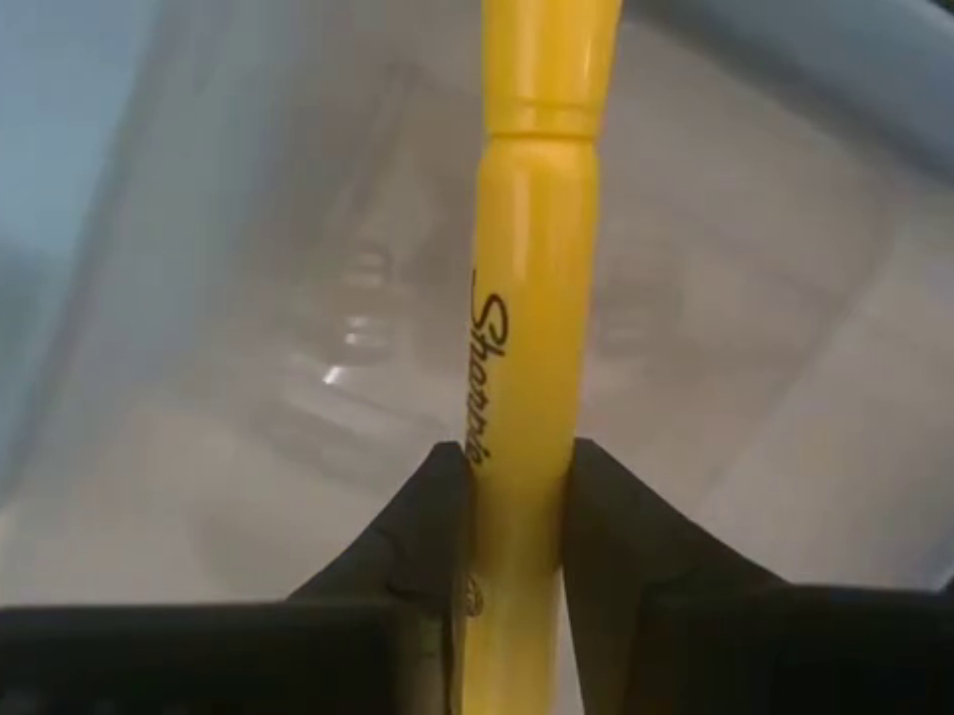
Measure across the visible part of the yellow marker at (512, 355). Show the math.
True size ≈ 1.5 cm
Edges: (472, 352), (579, 360)
Apparent size = √((579 - 472)² + (360 - 352)²) = 107 px
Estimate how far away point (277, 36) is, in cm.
13.5
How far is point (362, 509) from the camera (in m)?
0.169
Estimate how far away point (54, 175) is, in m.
0.146
